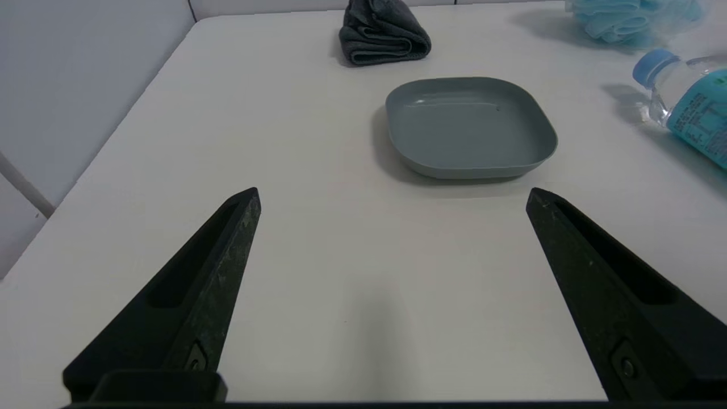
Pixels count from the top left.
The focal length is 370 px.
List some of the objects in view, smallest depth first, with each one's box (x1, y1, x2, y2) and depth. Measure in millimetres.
- clear plastic bottle: [633, 49, 727, 169]; 288 mm
- gray plastic tray: [386, 77, 557, 179]; 329 mm
- dark gray towel: [339, 0, 431, 65]; 417 mm

